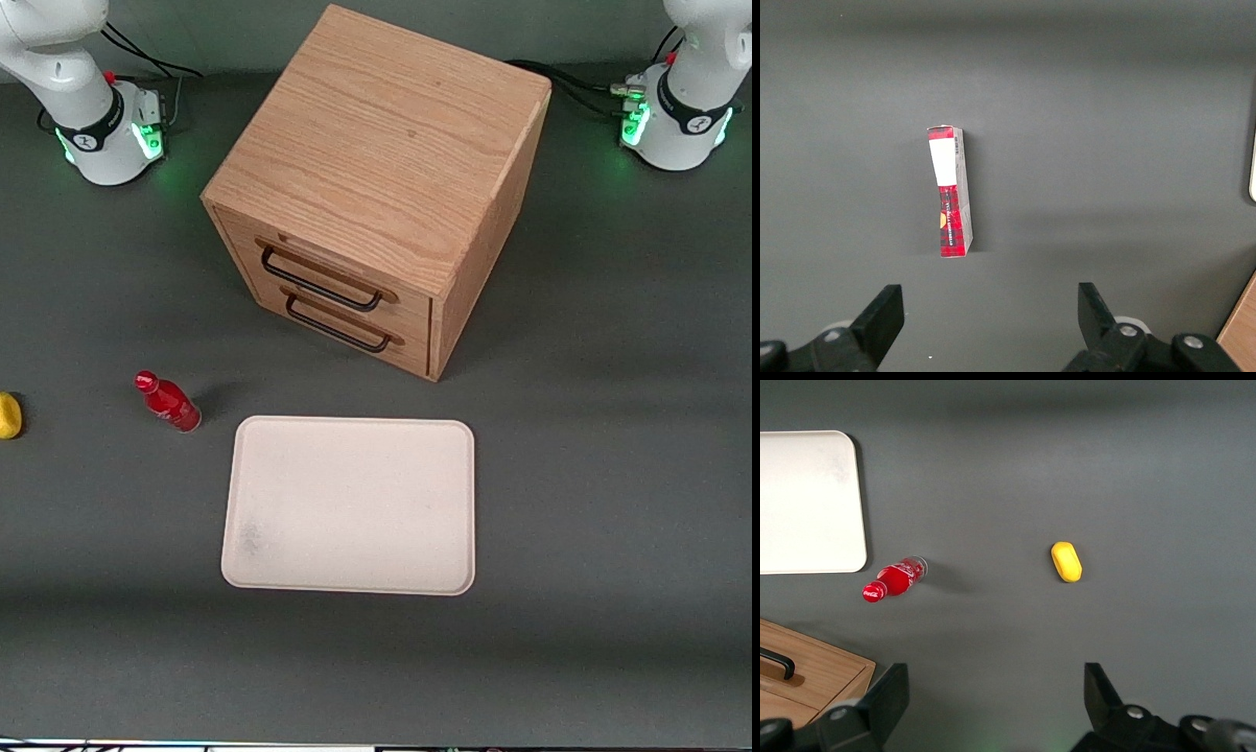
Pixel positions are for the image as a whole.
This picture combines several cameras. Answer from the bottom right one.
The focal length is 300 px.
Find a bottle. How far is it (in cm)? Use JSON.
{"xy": [893, 578], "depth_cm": 46.9}
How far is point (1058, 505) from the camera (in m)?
0.575
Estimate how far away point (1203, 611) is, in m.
0.616
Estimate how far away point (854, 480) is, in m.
0.566
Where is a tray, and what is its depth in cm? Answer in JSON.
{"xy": [806, 504], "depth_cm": 57.5}
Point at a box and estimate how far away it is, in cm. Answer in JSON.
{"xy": [806, 678], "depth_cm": 52.0}
